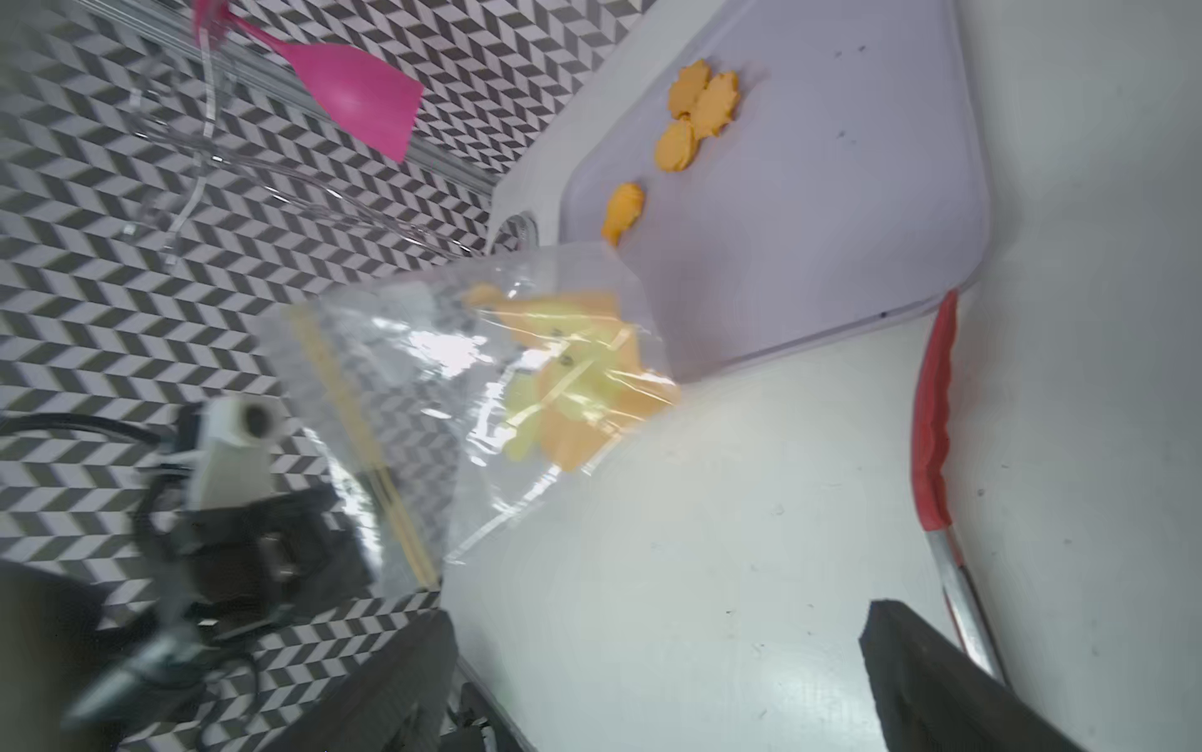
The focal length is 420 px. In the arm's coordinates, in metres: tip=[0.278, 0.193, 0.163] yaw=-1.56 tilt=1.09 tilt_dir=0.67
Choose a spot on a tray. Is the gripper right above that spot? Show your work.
Tray: pixel (812, 195)
Where the gripper would land: (888, 586)
Error right in the picture ≈ -0.004 m
Error up in the picture ≈ 0.193 m
Picture right, in the arm's axes = (cos(yaw), sin(yaw)) = (cos(-1.56), sin(-1.56)) = (0.011, -1.000)
Picture up, in the arm's axes = (-sin(yaw), cos(yaw)) = (1.000, 0.011)
Move = error right * picture right + error up * picture up = -0.004 * (0.011, -1.000) + 0.193 * (1.000, 0.011) = (0.193, 0.006) m
Goal = tip + move = (0.278, 0.193) + (0.193, 0.006) = (0.471, 0.199) m
Length of the move = sqrt(0.193^2 + 0.006^2) = 0.193 m
Lined up (within 0.02 m)? 0.193 >= 0.02, so no
